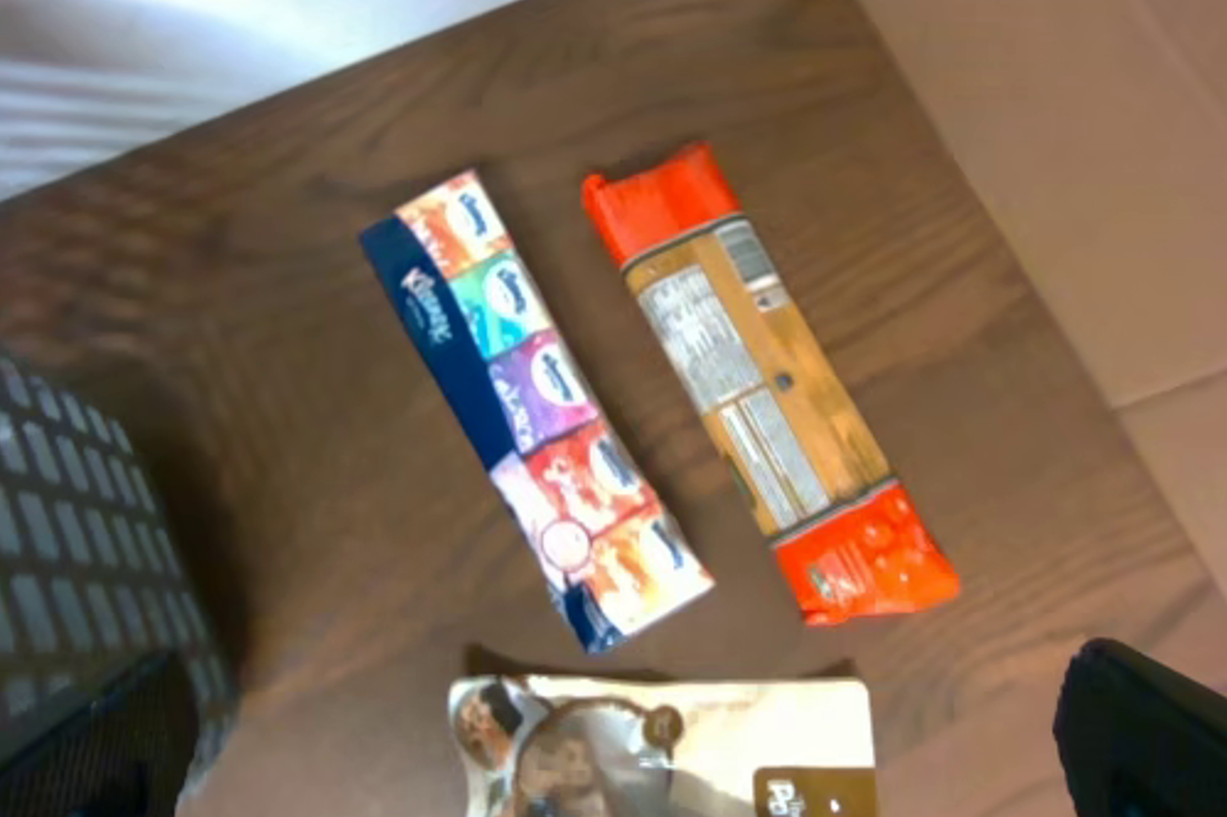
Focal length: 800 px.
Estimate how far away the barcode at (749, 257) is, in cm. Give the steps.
Physical size ≈ 3.6 cm
Opposite edges: (731, 226), (760, 277)
Apparent size = √((760 - 731)² + (277 - 226)²) = 59 px
Depth = focal length · physical size / apparent size = 800 · 3.6 / 59 = 48.8 cm
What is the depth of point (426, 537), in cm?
46.0
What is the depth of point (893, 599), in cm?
44.3
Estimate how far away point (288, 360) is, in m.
0.477
